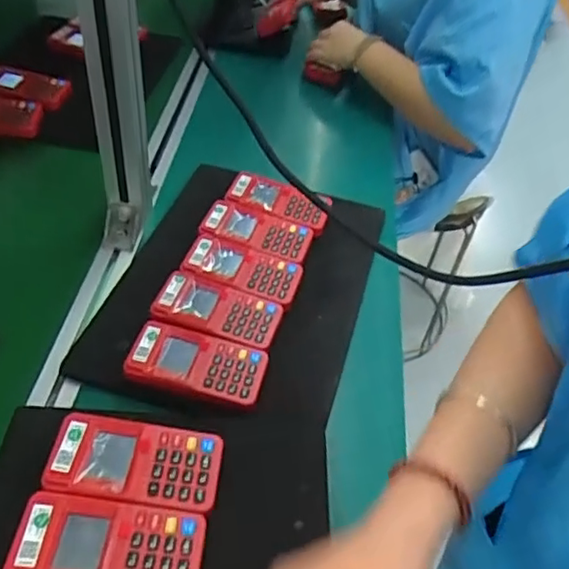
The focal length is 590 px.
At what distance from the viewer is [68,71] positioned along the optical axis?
3.210ft

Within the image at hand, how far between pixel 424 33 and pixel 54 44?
22.77 inches

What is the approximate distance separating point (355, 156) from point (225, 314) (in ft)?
1.826

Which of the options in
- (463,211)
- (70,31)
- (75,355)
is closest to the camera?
(75,355)

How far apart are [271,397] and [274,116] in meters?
0.616

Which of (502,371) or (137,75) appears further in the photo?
(137,75)

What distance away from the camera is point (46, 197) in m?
0.829

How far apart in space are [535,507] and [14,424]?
385 millimetres

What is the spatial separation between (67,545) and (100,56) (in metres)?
0.477

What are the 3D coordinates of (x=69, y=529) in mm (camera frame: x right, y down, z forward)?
(-144, 164, 397)

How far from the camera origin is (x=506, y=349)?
0.398 m

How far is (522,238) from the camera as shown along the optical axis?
7.356ft

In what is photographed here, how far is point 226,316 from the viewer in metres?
0.572

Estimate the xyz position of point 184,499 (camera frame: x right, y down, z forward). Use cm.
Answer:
(-7.2, 15.3, 42.3)

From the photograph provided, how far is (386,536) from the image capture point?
0.310 metres

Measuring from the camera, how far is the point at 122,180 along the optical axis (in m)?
0.812

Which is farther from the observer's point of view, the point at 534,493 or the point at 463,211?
the point at 463,211

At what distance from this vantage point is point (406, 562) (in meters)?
0.295

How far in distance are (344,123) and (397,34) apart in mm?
188

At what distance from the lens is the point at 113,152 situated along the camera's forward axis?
2.515 ft

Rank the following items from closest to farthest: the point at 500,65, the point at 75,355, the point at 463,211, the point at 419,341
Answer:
1. the point at 75,355
2. the point at 500,65
3. the point at 463,211
4. the point at 419,341

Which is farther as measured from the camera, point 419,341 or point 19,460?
point 419,341

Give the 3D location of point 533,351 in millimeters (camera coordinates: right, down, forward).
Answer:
(166, 45, 395)
